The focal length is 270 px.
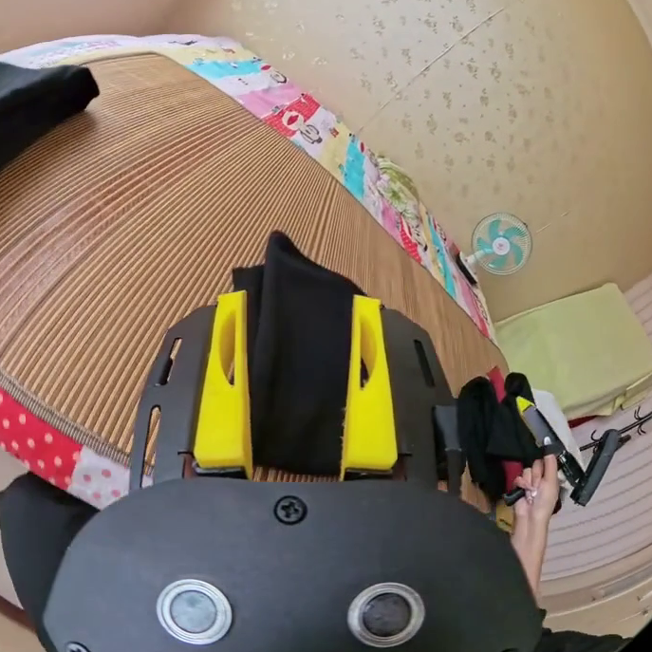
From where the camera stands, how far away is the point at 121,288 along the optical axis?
24.6cm

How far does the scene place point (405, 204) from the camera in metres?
1.248

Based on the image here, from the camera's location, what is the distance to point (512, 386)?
28.20 inches

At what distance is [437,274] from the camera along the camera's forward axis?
3.734ft

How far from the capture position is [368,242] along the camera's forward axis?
0.765 m

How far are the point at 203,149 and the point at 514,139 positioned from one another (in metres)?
1.793

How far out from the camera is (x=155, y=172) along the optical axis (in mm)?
335

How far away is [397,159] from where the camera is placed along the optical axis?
4.783 ft

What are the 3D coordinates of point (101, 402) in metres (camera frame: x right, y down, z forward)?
(-0.210, 0.078, 0.192)

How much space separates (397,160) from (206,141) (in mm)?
1390

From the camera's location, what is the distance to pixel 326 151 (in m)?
0.907

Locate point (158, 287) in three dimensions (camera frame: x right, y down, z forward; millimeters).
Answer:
(-202, -44, 282)

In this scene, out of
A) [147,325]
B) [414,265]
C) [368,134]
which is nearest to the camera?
[147,325]

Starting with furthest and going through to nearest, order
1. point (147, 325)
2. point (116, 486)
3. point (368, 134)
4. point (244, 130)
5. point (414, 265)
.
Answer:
point (368, 134) → point (414, 265) → point (244, 130) → point (147, 325) → point (116, 486)

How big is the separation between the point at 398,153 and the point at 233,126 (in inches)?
49.02

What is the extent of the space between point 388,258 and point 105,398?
79.1 cm

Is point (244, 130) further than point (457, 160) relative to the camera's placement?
No

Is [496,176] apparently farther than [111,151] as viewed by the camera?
Yes

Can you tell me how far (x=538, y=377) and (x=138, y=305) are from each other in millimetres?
2538

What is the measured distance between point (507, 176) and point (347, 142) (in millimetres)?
1097

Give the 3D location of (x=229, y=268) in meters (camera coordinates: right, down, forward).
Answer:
(-0.142, -0.084, 0.372)

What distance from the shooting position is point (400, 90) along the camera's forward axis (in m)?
1.136

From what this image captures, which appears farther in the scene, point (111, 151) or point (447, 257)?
point (447, 257)
